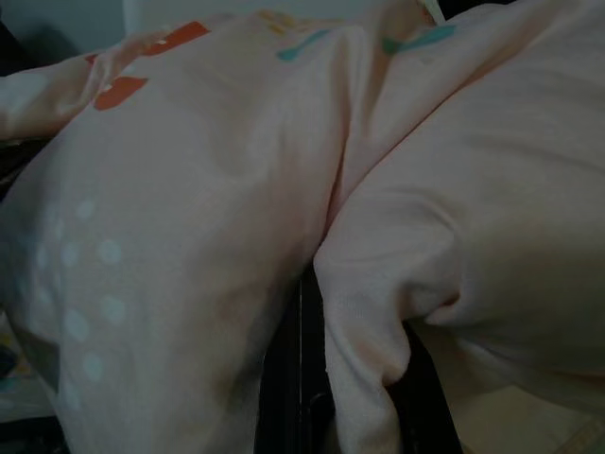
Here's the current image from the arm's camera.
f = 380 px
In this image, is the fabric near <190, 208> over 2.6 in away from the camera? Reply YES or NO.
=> YES
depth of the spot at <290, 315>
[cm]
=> 7.5 cm
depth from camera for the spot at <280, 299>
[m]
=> 0.087 m
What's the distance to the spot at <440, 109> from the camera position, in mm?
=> 87 mm
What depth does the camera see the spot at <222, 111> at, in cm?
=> 10.1 cm
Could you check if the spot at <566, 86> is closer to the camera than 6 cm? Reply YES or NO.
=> NO
